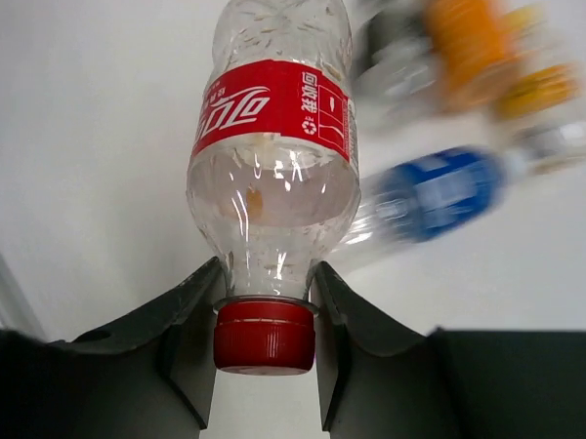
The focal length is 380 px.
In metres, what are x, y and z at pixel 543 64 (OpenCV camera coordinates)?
(0.221, -0.136, 0.340)

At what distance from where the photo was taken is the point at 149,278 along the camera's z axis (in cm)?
30.9

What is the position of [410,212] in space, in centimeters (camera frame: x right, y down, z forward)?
(9.6, -0.6, 31.4)

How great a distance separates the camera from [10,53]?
311 mm

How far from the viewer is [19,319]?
286mm

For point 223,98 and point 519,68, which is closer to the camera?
point 223,98

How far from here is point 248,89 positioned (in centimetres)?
12.3

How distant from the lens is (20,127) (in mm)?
305

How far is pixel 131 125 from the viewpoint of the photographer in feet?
1.055

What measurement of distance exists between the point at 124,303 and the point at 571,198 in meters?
0.437

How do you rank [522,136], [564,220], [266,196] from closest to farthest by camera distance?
[266,196] < [522,136] < [564,220]

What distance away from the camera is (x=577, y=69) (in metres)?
0.411

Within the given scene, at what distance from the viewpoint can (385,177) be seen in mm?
348

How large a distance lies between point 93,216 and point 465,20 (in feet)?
1.117

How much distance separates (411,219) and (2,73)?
356mm

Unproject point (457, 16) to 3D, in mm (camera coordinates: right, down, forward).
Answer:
(134, -165, 314)

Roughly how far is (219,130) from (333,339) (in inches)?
2.84

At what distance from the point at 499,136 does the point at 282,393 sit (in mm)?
310

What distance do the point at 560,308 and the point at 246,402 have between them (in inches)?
12.29

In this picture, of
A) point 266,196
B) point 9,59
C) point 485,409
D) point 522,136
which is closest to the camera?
point 485,409

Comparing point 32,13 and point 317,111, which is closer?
point 317,111

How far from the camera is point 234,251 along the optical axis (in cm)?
11.5
